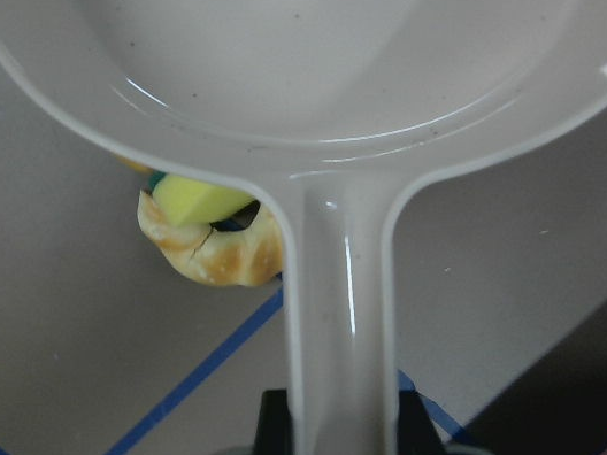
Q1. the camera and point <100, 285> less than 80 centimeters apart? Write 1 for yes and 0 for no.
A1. 1

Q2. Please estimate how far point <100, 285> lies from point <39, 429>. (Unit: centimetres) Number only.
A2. 11.7

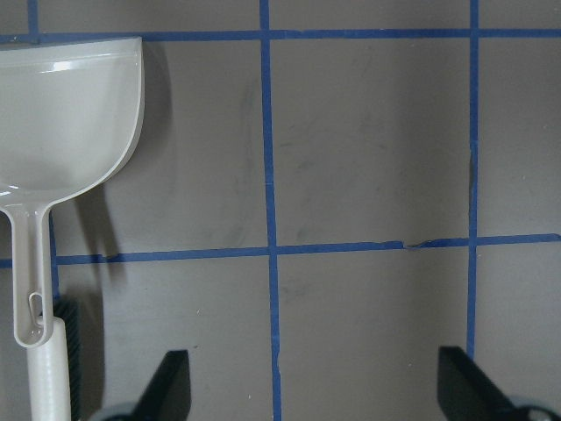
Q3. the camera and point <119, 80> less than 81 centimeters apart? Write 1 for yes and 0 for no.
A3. 1

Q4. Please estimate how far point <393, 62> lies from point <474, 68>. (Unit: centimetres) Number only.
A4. 9.4

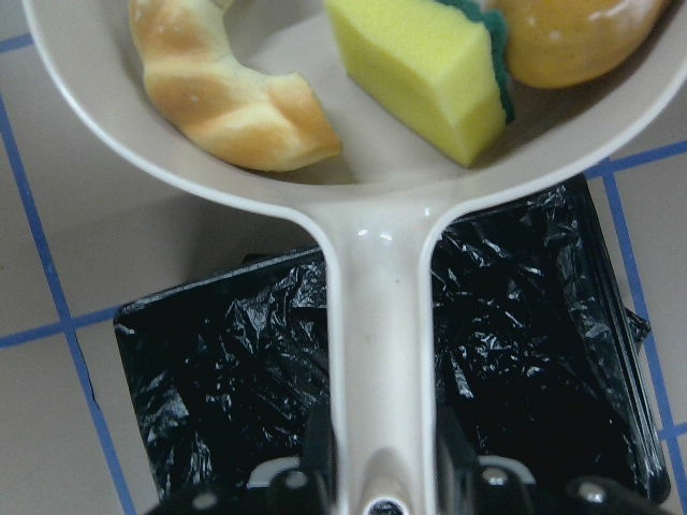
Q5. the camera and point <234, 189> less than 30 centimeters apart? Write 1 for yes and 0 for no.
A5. 1

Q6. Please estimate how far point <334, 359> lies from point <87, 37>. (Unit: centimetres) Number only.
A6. 14.9

